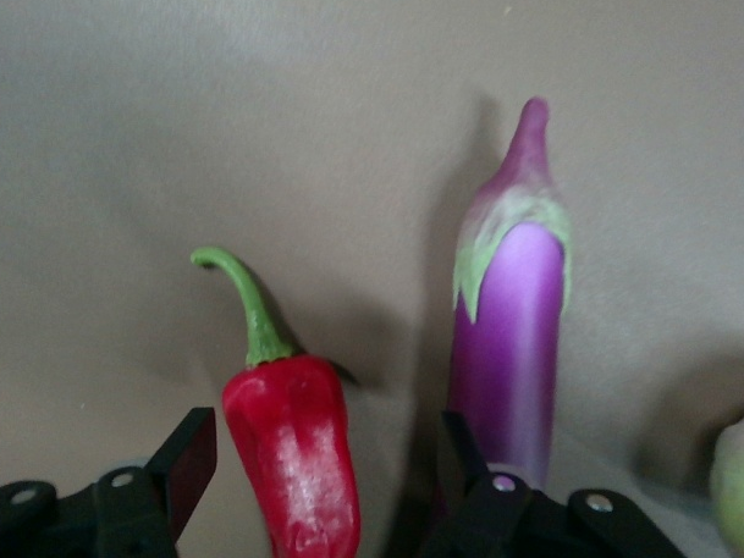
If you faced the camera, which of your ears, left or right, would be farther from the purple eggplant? right
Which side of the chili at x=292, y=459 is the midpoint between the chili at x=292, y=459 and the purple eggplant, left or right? right
